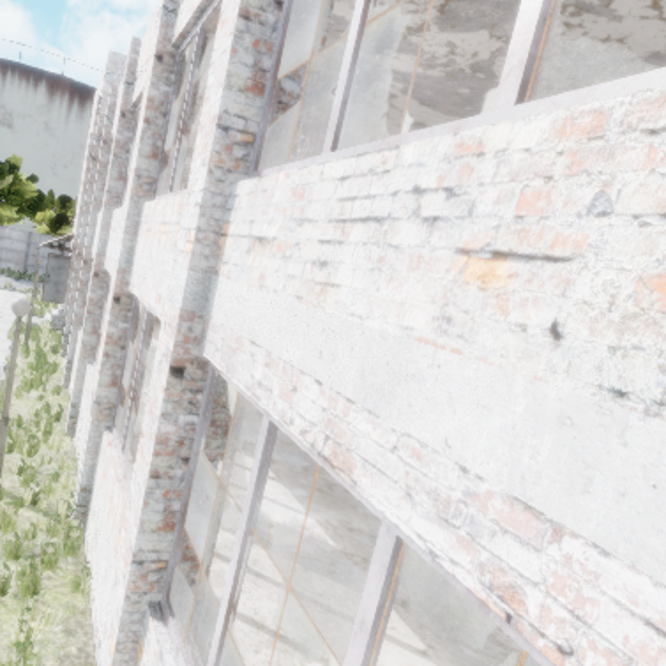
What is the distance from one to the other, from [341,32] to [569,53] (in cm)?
264

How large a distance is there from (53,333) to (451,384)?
25857 mm

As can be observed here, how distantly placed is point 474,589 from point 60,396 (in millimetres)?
16101

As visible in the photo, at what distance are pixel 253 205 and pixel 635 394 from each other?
281cm

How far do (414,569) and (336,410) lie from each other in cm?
654

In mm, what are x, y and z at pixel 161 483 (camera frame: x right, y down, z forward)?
(-1402, 1223, 4379)

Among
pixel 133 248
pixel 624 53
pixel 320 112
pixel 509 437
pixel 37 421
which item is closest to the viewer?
pixel 509 437

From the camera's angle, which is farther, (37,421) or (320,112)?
(37,421)

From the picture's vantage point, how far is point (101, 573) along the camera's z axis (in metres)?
6.62

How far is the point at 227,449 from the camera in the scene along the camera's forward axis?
15.1ft

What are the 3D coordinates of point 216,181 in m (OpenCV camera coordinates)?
(-0.89, -1.12, 4.17)

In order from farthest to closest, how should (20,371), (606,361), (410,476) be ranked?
1. (20,371)
2. (410,476)
3. (606,361)

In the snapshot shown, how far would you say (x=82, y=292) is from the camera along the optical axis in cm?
1611

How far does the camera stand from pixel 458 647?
255 inches

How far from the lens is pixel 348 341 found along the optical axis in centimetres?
237

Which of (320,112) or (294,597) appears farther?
(320,112)

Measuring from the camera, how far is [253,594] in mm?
6297

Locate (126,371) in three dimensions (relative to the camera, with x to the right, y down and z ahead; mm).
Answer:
(-3264, 613, 8443)

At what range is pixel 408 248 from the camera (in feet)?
6.96

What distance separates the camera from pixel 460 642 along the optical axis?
6601 millimetres

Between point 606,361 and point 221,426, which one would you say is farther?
point 221,426

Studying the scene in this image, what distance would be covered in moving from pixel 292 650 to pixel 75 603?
3339 millimetres

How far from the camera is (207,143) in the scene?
4240 millimetres
